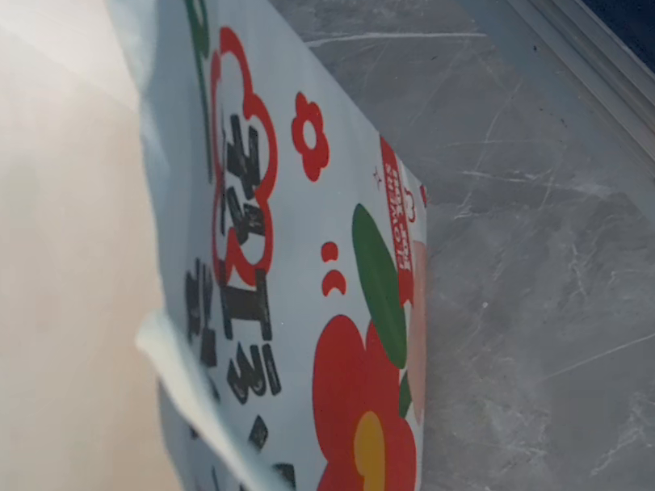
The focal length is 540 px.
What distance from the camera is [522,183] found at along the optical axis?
360 millimetres

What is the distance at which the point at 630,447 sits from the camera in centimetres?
30.5

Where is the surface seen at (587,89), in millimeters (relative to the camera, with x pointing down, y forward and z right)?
(-91, 387, 159)

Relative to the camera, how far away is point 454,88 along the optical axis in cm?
38.9

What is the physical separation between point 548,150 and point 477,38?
9.0 centimetres

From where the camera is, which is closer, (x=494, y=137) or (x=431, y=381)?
(x=431, y=381)

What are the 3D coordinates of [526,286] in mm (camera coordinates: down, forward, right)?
(23, 339, 110)

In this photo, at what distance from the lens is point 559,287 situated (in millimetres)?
336

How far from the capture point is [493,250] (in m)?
0.348

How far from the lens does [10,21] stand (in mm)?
127

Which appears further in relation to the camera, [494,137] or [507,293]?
[494,137]

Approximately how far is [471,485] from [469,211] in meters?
0.150

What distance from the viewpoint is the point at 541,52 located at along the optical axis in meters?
0.407

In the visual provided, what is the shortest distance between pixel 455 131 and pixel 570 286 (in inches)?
4.46

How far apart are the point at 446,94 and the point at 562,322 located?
15.5 centimetres

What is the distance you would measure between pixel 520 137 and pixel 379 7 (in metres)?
0.139

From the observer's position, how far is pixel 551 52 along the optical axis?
404 mm

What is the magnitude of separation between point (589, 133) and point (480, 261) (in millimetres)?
99

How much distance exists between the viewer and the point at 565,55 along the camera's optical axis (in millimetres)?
401

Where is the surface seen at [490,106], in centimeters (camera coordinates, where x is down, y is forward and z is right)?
(-8.3, 38.0, 10.0)
